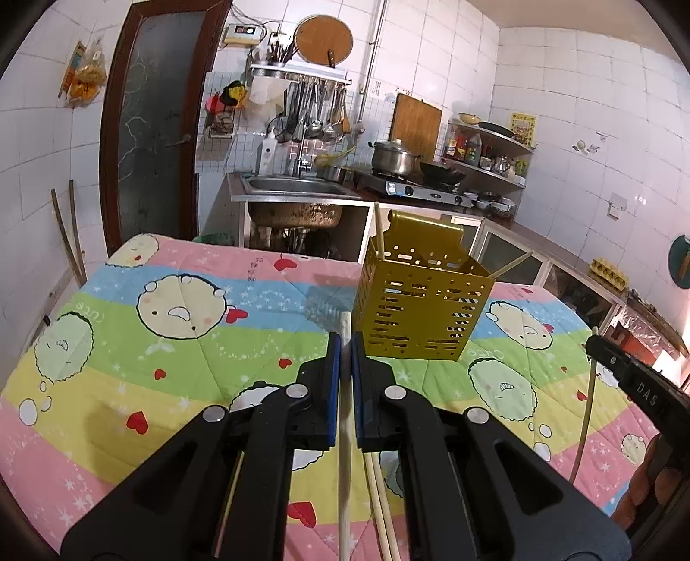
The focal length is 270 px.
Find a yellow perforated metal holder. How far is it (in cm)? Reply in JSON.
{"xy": [420, 300], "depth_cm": 28.9}
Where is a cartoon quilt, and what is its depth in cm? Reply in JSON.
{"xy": [176, 328], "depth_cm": 27.9}
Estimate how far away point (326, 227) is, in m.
1.235
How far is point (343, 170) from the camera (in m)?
1.505
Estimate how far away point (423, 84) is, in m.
1.518
